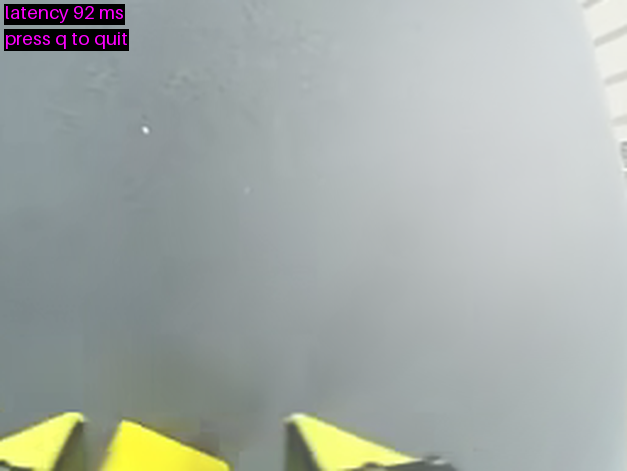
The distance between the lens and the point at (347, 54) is 129 millimetres.
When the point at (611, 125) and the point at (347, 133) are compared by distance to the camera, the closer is the point at (347, 133).
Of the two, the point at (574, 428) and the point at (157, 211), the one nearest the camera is the point at (157, 211).
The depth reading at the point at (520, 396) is 141 millimetres.
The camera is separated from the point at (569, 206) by 145 millimetres.
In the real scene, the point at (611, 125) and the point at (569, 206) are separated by 35 millimetres, point to point.
